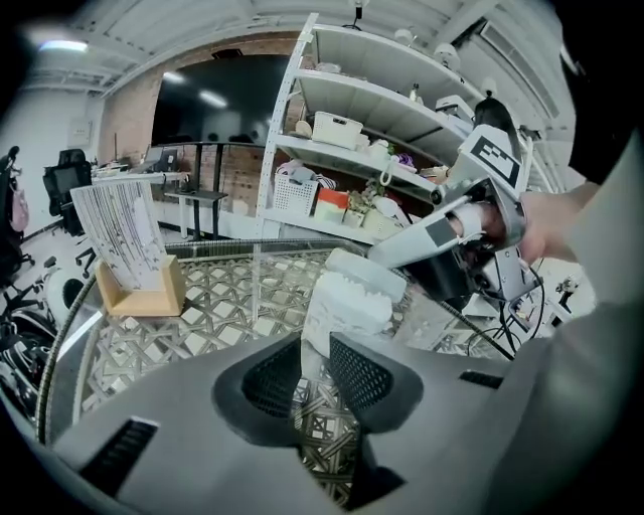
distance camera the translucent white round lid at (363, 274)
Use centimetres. 12.1 centimetres
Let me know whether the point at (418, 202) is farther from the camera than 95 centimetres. Yes
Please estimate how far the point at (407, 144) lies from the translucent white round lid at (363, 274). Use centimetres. 164.3 centimetres
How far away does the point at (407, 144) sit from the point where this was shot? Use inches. 43.1 inches
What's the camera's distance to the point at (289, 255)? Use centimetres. 35.7 centimetres
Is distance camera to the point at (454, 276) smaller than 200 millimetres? Yes
